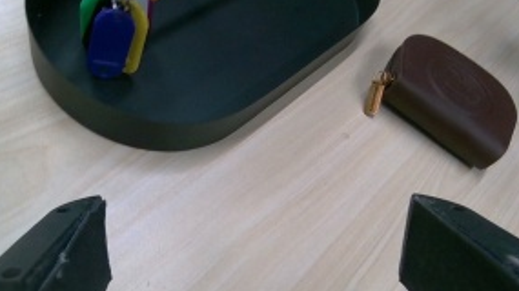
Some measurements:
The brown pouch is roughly ten centimetres across.
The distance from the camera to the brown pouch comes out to twenty-nine centimetres.
